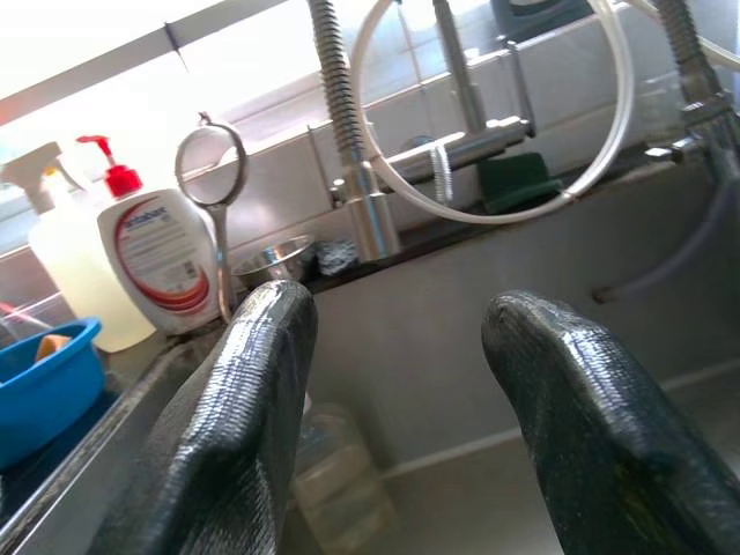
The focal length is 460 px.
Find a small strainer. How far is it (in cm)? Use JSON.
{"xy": [211, 168], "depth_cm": 44.4}
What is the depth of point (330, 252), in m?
0.434
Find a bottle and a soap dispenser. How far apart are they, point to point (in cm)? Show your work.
Bottle: pixel (337, 480), depth ≈ 41.2 cm
Soap dispenser: pixel (155, 260), depth ≈ 41.5 cm
Gap across the image ≈ 25.7 cm
Depth gap = 41.5 - 41.2 = 0.3 cm
Distance = √(gap across the image² + depth gap²) = √(25.7² + 0.3²) = 25.7 cm
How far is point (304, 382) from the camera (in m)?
0.094
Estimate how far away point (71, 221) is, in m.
0.428
